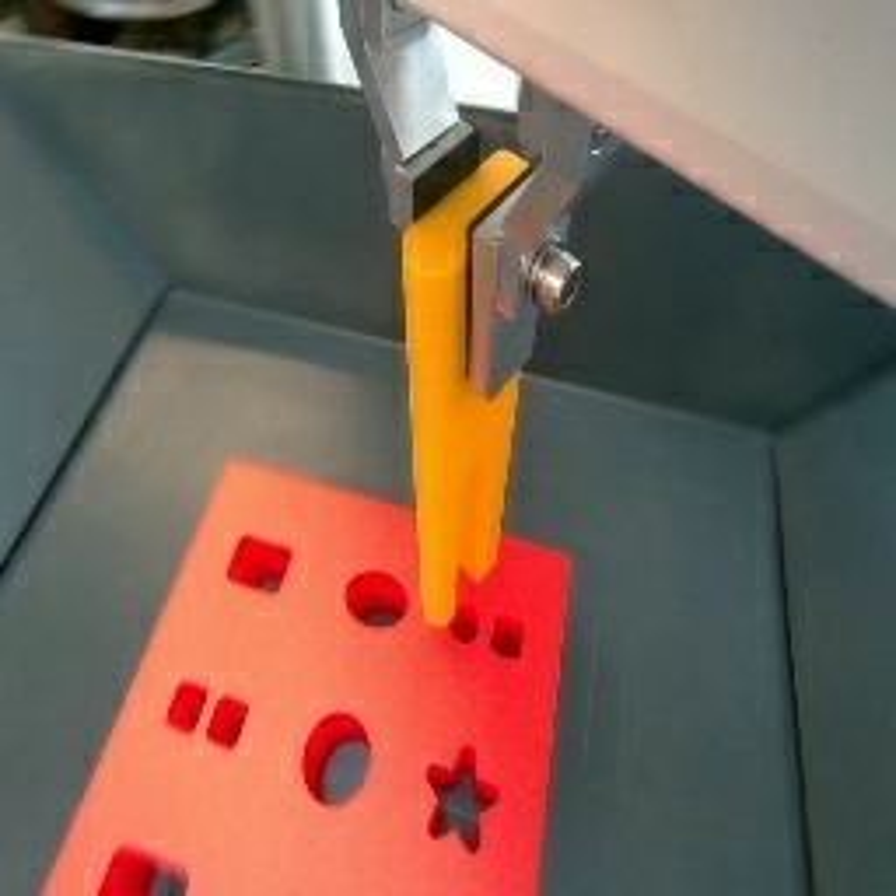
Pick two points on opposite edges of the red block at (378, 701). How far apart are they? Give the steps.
Actual span ≈ 23.0 cm
Edge pixels: (138, 678), (552, 718)
Apparent span = sqrt((552 - 138)^2 + (718 - 678)^2) = 416 px
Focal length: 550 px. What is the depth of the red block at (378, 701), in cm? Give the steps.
Depth = focal length * actual span / apparent span = 550 * 23.0 / 416 = 30.4 cm
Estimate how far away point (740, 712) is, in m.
0.34
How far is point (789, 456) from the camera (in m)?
0.40
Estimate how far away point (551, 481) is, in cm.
41.2
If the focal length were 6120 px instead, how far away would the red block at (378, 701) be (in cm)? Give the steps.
Depth = focal length * actual span / apparent span = 6120 * 23.0 / 416 = 338.4 cm
